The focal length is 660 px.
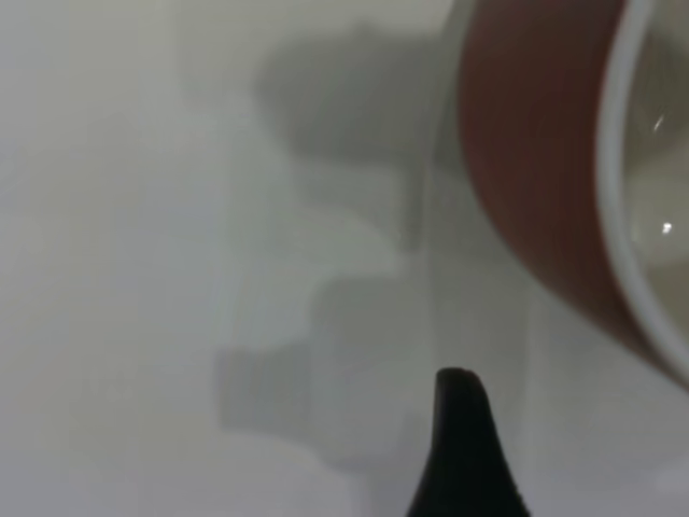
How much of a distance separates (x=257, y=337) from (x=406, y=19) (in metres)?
0.10

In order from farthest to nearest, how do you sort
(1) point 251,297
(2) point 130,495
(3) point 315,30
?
(2) point 130,495
(1) point 251,297
(3) point 315,30

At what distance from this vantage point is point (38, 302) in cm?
19.8

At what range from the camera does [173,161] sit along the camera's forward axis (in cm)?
18.4

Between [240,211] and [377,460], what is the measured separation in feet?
0.28

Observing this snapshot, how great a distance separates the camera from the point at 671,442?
0.637 feet

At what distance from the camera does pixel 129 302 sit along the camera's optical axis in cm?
19.6

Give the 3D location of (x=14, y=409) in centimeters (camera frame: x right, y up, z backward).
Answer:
(-10.6, -4.5, -20.8)

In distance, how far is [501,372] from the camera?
19.2 centimetres

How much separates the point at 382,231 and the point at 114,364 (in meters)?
0.09

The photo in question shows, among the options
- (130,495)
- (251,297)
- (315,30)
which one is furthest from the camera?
(130,495)

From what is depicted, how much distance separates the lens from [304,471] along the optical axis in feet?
0.67

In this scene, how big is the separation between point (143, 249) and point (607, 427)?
144 millimetres

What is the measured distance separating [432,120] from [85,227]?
4.05 inches

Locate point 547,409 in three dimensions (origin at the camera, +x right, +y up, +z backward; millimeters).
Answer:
(57, -42, -194)

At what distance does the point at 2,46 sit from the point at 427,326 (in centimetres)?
14.0

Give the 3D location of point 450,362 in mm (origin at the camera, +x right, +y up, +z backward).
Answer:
(29, -28, -193)

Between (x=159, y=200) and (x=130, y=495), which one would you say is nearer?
(x=159, y=200)

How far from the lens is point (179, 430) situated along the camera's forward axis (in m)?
0.21

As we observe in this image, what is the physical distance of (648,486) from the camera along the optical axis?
0.651 feet

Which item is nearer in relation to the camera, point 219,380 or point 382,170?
point 382,170

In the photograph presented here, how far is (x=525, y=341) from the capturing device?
18.9 cm

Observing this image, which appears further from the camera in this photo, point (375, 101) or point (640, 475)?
point (640, 475)
